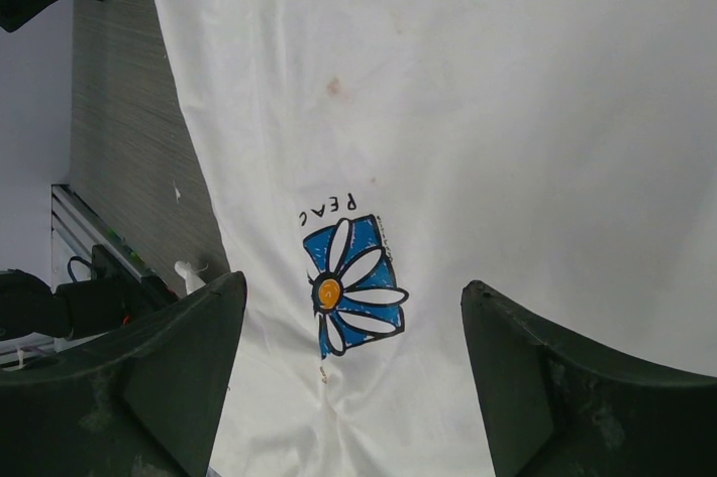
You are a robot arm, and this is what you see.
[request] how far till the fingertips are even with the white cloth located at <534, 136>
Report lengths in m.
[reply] ~0.069 m
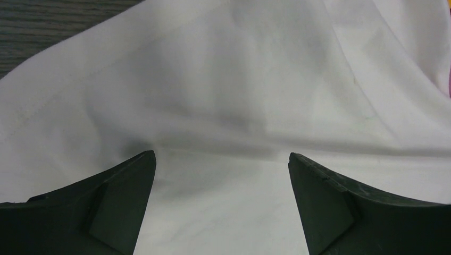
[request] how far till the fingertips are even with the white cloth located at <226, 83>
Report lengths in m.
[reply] ~0.041 m
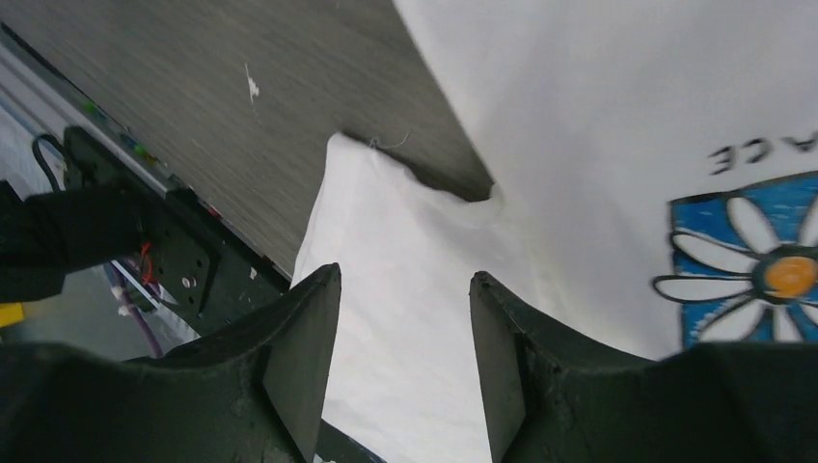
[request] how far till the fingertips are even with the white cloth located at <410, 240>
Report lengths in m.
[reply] ~0.058 m
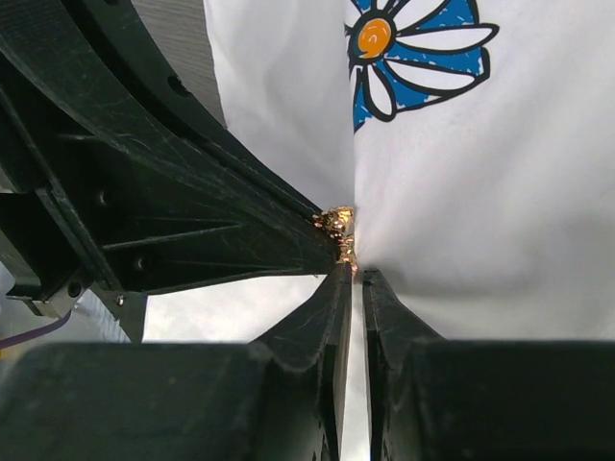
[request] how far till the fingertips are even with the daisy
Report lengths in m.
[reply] ~0.069 m
